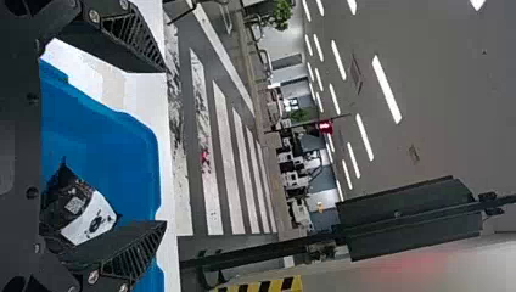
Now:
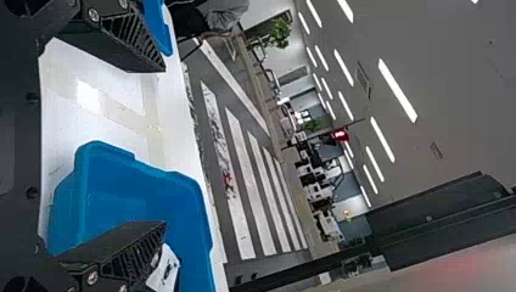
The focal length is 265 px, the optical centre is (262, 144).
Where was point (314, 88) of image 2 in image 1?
[306, 77]
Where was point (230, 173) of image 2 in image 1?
[209, 148]
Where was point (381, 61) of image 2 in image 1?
[376, 58]
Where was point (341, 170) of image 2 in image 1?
[320, 163]
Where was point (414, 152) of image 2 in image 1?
[392, 153]
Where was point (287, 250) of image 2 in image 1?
[256, 231]
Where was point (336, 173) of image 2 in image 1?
[315, 164]
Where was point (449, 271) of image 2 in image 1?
[406, 267]
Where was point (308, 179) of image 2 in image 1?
[287, 167]
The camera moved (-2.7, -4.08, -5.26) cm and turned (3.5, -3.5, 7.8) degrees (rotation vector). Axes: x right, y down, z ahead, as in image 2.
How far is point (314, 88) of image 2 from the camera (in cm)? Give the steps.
Same point in image 1: (306, 77)
Lens distortion: small
With the camera's turn undone = (306, 77) rotated by (-3.5, 3.5, -7.8) degrees = (314, 87)
Disparity in y = 87 - 88 = -1 px, too small to triangulate
Depth by eye ≈ 770.8 cm
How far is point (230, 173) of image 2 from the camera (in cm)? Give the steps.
Same point in image 1: (209, 148)
Lens distortion: small
With the camera's turn undone = (209, 148) rotated by (-3.5, 3.5, -7.8) degrees = (228, 170)
Disparity in y = 170 - 173 = -3 px, too small to triangulate
Depth by eye ≈ 317.8 cm
